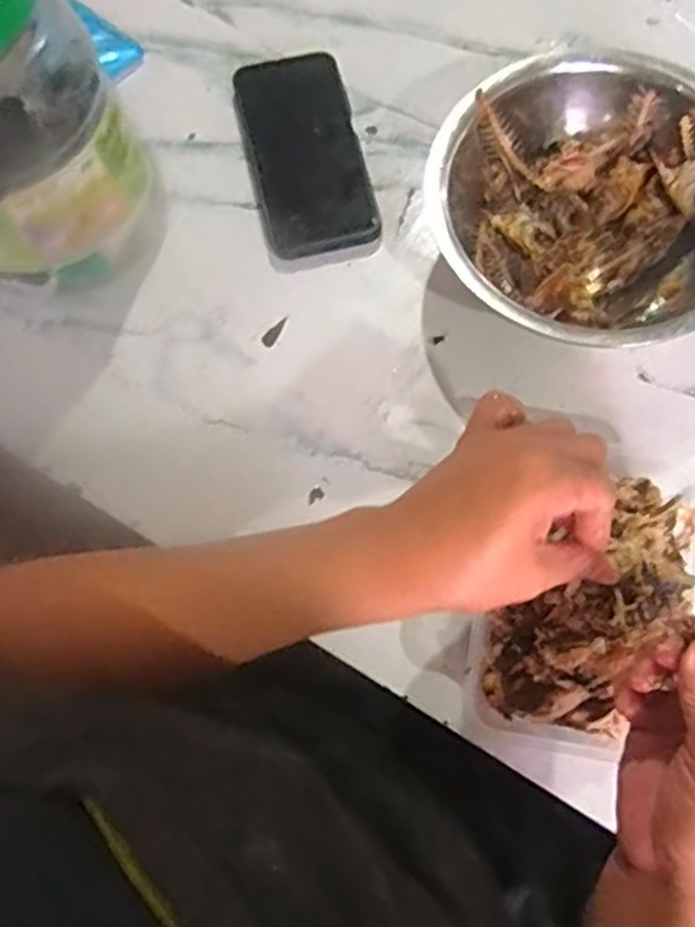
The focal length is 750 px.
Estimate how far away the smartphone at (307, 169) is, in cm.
54.3
